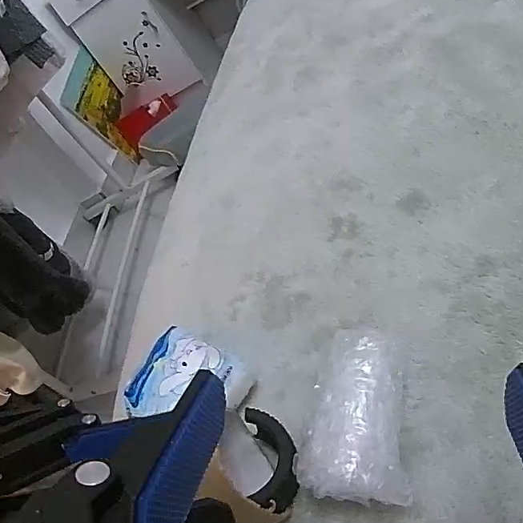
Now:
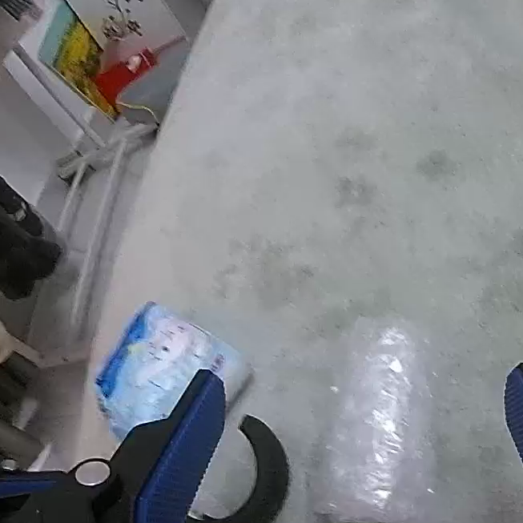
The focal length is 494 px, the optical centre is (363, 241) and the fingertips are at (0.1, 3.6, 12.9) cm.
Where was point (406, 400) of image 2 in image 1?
[372, 393]
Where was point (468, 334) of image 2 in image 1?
[434, 343]
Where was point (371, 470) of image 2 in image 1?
[341, 448]
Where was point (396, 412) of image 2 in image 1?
[364, 402]
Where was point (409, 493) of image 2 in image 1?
[373, 468]
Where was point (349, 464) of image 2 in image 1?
[324, 444]
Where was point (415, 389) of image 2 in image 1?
[380, 384]
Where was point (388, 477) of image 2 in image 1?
[354, 454]
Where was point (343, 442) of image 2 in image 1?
[321, 427]
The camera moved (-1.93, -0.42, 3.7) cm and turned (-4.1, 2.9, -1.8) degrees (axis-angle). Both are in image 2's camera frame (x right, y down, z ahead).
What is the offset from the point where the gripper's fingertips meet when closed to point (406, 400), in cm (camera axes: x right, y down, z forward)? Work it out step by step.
Match in image 1: (372, 393)
Lens distortion: small
Corrected for the turn = (372, 393) rotated by (4.1, -2.9, 1.8) degrees = (343, 355)
Disparity in x = 343 - 406 = -63 px
Pixels from centre = 343 - 363 = -20 px
Depth = (focal length × move right - pixels from centre × move ahead) / disparity = (494 × (-1.93) - (-20) × 3.7) / (-63) = (-953.42 - (-74)) / (-63) = -879.42 / (-63) = 14.0 cm
Right of the camera ≈ 1.3 cm
Down from the camera ≈ 4.7 cm
From the fingertips = (right, down, depth) - fingertips = (1.3, 4.7, 14.0) - (0.1, 3.6, 12.9) = (1.2, 1.1, 1.1) cm
Between the fingers? maybe
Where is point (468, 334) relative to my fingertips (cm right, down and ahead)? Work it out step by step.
Match in image 1: (434, 343)
Lens distortion: small
Corrected for the turn = (434, 343) rotated by (4.1, -2.9, 1.8) degrees = (405, 308)
Disparity in x = 405 - 468 = -63 px
Pixels from centre = 405 - 363 = 42 px
Depth = (focal length × move right - pixels from centre × move ahead) / disparity = (494 × (-1.93) - 42 × 3.7) / (-63) = (-953.42 - 155.4) / (-63) = -1108.82 / (-63) = 17.6 cm
Right of the camera = (x - centre x) × depth / focal length = (468 - 363) × 17.6 / 494 = 3.7 cm
Down from the camera = (y - centre y) × depth / focal length = (334 - 241) × 17.6 / 494 = 3.3 cm
From the fingertips = (right, down, depth) - fingertips = (3.7, 3.3, 17.6) - (0.1, 3.6, 12.9) = (3.6, -0.3, 4.7) cm
Between the fingers? no
